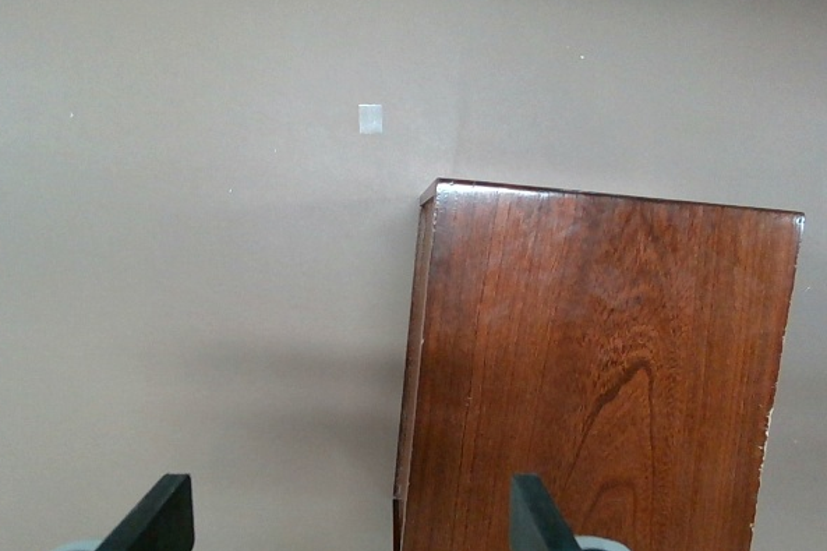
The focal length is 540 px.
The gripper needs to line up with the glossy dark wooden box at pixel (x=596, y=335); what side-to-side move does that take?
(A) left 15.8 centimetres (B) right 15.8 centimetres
B
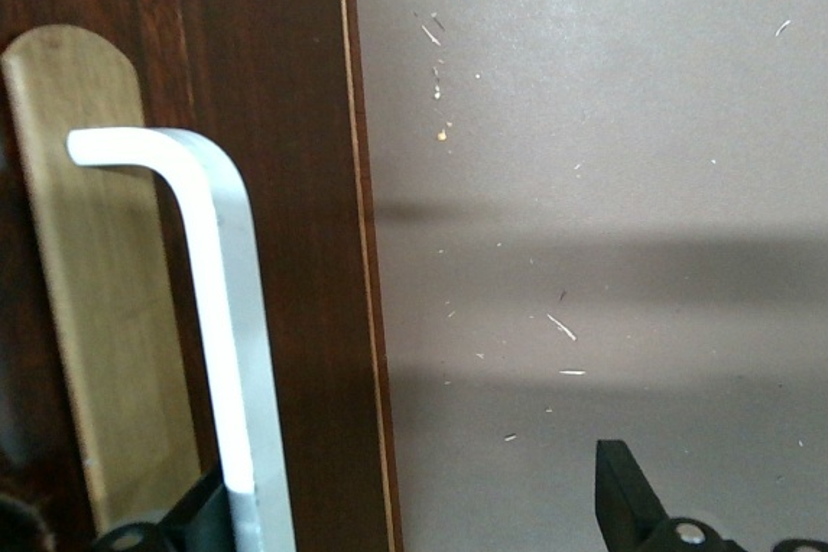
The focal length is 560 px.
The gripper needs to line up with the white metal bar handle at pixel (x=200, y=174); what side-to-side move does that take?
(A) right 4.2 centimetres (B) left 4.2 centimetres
B
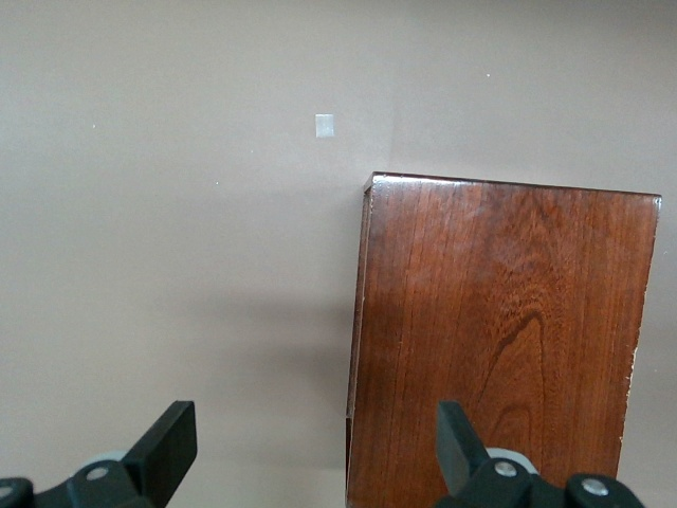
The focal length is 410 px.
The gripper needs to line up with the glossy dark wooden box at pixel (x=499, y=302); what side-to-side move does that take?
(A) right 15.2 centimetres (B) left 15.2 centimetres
A
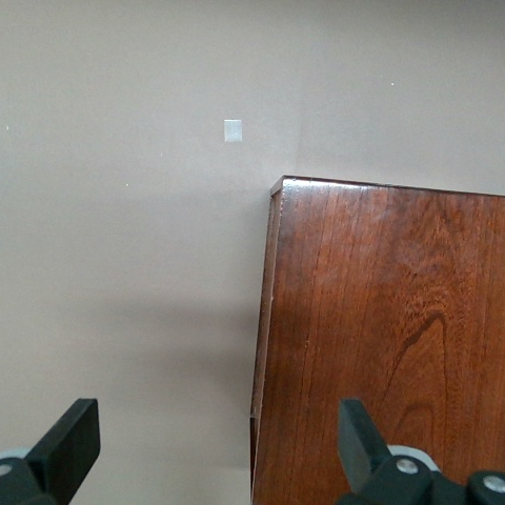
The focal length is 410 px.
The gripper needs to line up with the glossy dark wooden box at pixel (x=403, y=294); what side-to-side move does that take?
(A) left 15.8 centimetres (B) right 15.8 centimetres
B
